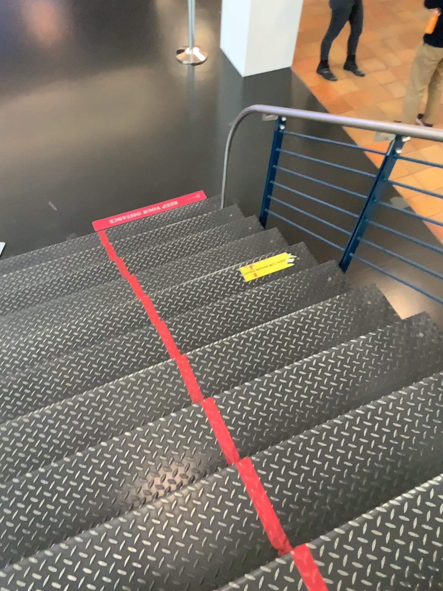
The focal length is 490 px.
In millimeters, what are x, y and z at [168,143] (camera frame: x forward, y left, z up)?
(4695, 500, 1403)

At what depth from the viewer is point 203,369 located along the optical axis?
208 cm

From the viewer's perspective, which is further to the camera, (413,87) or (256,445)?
(413,87)

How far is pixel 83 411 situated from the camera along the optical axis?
1.98m

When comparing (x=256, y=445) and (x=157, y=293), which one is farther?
(x=157, y=293)

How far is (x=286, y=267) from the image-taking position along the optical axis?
2.81 m

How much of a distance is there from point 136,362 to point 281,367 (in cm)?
67

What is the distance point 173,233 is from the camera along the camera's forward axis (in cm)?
357

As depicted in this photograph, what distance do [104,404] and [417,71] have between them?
4061mm

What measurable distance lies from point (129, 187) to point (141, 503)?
3277 millimetres

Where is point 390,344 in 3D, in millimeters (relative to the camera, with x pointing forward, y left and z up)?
(2041, -706, -227)

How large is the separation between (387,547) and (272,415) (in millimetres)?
609

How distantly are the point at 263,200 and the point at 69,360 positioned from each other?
2.45 metres

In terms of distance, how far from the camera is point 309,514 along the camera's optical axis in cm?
146

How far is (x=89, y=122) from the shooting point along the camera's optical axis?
15.8 ft

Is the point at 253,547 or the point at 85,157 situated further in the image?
the point at 85,157

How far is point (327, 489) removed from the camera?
1.51 meters

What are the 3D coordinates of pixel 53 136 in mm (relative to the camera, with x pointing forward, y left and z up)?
(4664, 1596, 1459)

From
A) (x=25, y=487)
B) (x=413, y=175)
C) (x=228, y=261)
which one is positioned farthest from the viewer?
(x=413, y=175)

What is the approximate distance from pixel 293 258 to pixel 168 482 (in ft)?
5.36

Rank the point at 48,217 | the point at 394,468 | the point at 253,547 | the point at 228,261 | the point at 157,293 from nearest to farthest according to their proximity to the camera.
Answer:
the point at 253,547 < the point at 394,468 < the point at 157,293 < the point at 228,261 < the point at 48,217

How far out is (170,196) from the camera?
4.30 meters

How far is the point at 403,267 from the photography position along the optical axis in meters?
3.91
